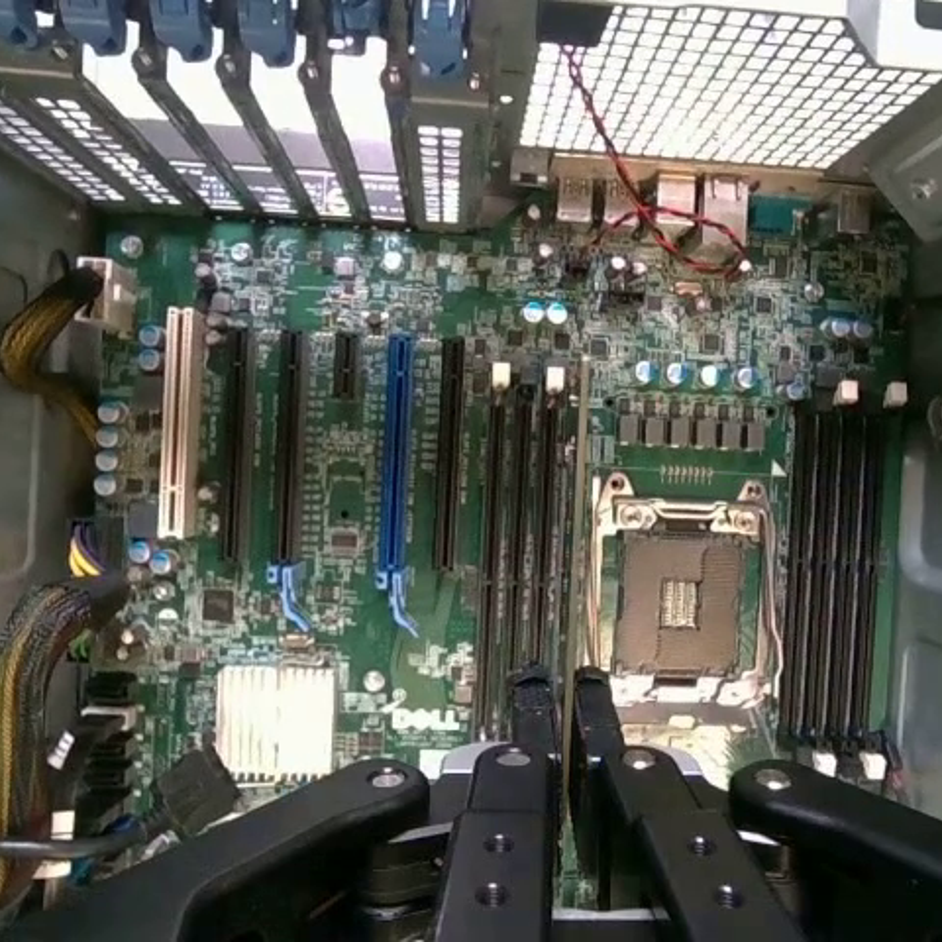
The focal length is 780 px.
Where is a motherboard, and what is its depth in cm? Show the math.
Position in the image: (409, 466)
Edge pixels: (97, 511), (895, 480)
Size in the image = sqrt((895 - 97)^2 + (511 - 480)^2) = 799 px
Actual size: about 31.8 cm
Distance from the camera = focal length * actual size / size in the image = 780 * 31.8 / 799 = 31.0 cm
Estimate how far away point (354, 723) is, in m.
0.303
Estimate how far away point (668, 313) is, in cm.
30.9
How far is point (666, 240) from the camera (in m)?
0.302
